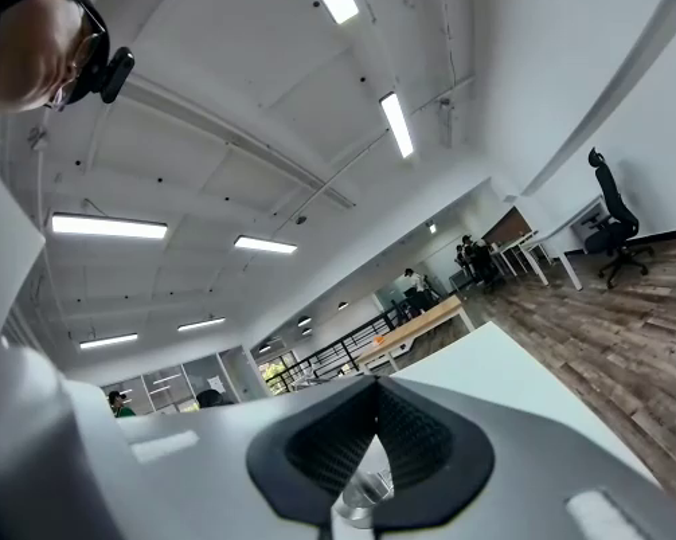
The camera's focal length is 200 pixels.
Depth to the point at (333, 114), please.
231.7 cm

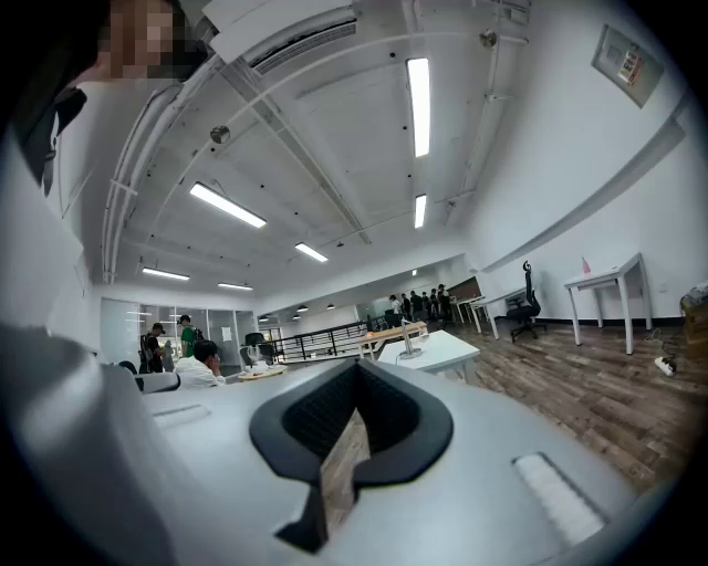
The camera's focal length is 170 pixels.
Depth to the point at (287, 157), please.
211.0 cm

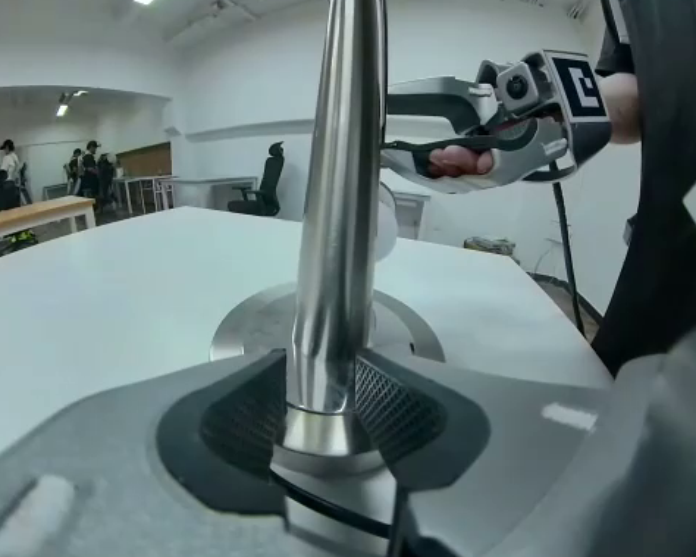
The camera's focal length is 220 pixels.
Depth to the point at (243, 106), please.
220.8 cm

